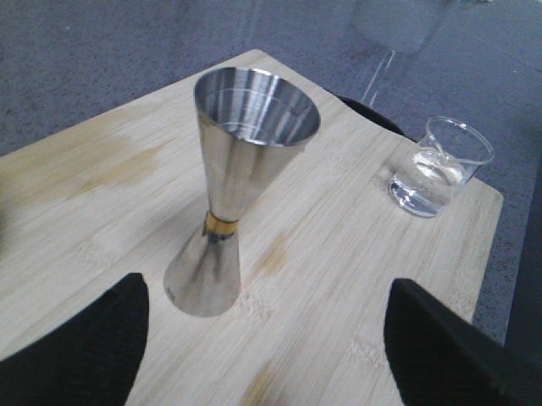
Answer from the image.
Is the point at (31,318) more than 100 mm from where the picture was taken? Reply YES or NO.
YES

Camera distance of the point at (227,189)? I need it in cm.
Approx. 16.6 cm

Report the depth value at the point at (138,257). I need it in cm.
Approx. 22.3 cm

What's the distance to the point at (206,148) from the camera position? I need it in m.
Approx. 0.152 m

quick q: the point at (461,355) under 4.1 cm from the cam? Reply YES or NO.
NO

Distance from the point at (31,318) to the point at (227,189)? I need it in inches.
Approx. 4.2 in

